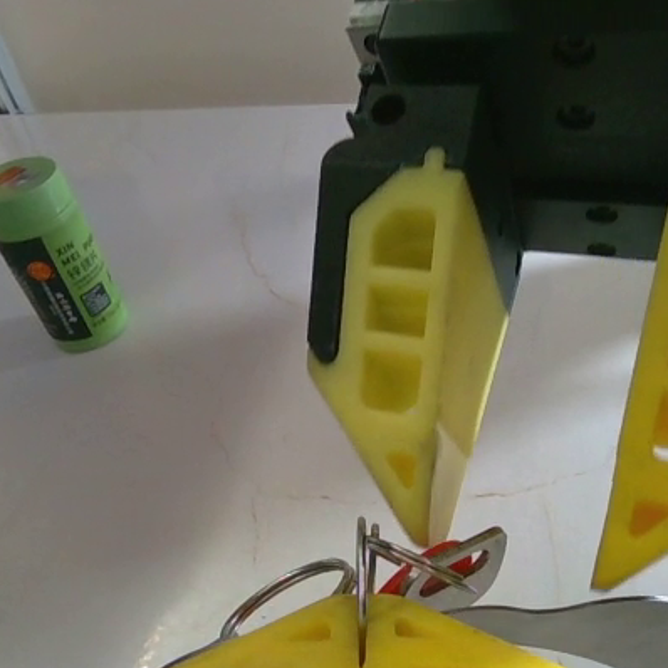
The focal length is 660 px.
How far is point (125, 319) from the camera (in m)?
0.421
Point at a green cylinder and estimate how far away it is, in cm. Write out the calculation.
Position in the image: (22, 198)
Endpoints: (3, 165), (107, 341)
Apparent size = √((107 - 3)² + (341 - 165)²) = 204 px
Real size ≈ 11.3 cm
Depth = focal length · real size / apparent size = 660 · 11.3 / 204 = 36.6 cm
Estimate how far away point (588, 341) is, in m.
0.365
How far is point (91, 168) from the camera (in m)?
0.595
